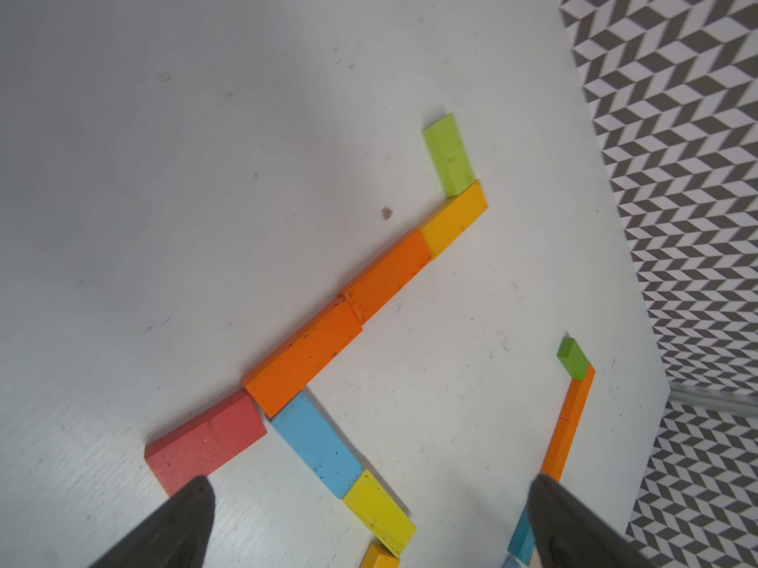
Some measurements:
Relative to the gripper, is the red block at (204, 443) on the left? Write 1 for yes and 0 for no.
1
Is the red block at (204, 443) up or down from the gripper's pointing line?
Down
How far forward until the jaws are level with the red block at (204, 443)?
Approximately 7.2 cm
